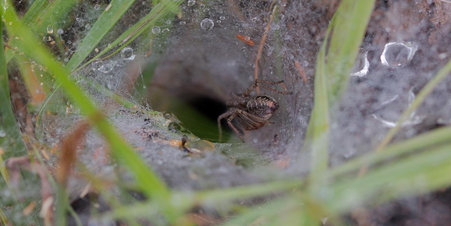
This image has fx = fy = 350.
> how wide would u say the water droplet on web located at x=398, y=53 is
About 7 millimetres
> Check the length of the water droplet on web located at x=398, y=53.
About 11 millimetres
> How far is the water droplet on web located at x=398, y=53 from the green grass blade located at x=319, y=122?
About 34 millimetres
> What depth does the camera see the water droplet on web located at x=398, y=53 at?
About 100 millimetres
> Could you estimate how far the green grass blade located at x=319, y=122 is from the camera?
About 88 millimetres
